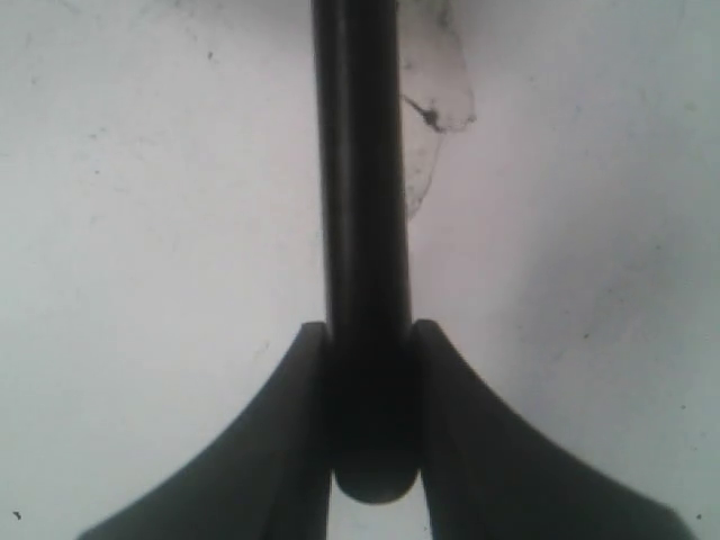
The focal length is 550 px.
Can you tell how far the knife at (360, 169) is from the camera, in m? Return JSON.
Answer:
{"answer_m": 0.105}
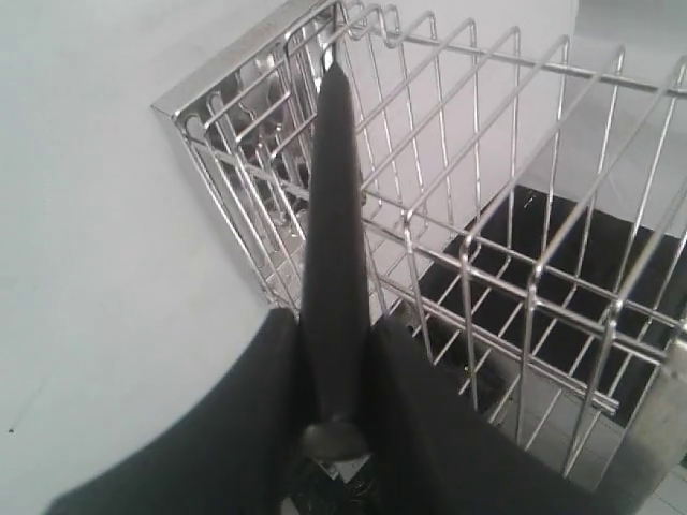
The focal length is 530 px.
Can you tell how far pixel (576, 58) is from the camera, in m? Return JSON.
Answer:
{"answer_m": 0.609}
